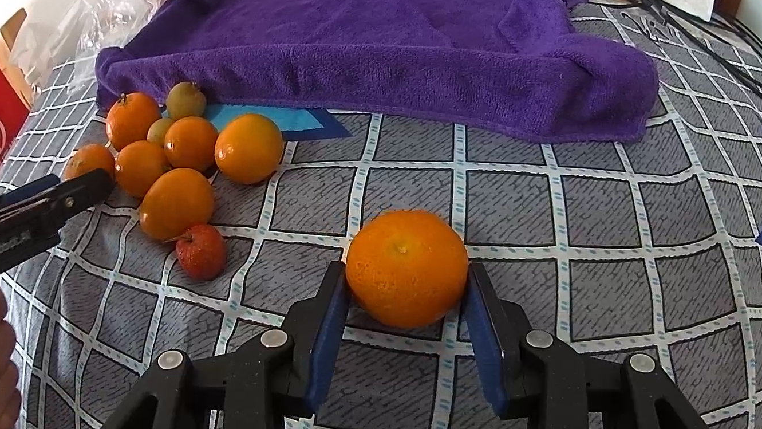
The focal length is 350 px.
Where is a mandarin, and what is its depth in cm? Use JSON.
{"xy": [407, 263], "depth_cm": 10.0}
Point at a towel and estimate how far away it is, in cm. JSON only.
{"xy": [439, 31], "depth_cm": 21.6}
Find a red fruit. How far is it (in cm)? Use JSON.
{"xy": [200, 248], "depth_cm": 12.4}
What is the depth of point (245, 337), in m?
0.115
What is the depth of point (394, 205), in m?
0.147
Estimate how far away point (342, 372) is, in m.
0.106
